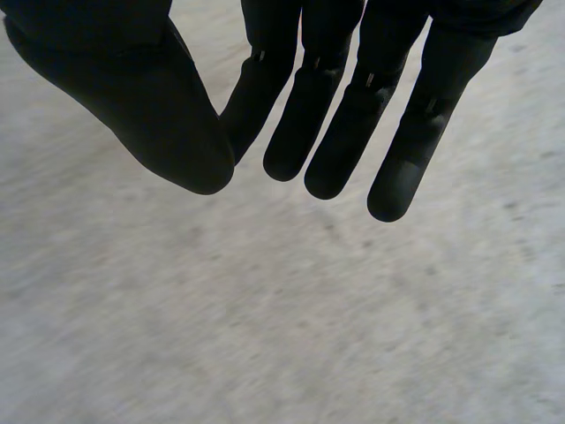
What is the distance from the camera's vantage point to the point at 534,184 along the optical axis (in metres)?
0.59

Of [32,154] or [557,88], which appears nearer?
[32,154]

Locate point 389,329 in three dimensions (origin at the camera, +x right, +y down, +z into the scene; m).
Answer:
(0.160, 0.176, 0.504)

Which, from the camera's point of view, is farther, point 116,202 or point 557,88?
point 557,88

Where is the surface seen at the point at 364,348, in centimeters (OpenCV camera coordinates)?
(12.1, 19.8, 49.3)

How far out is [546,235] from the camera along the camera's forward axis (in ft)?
1.88

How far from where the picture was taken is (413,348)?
19.81 inches

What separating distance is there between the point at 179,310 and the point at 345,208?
0.28m

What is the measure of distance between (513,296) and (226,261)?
45.0 cm

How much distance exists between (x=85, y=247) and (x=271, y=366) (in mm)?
300

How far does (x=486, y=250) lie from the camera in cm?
55.2

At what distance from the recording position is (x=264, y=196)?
521mm

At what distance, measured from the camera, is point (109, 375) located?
441mm

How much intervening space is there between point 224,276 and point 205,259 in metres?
0.04

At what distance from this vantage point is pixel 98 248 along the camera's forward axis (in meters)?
0.47

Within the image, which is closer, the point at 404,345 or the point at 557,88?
the point at 404,345

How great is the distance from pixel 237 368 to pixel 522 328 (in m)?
0.44

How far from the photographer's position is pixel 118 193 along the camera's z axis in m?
0.49

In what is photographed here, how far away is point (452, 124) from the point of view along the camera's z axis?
596 millimetres

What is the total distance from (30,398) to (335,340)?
0.40 metres

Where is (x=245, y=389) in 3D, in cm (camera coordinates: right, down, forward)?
(-4.5, 23.9, 46.0)
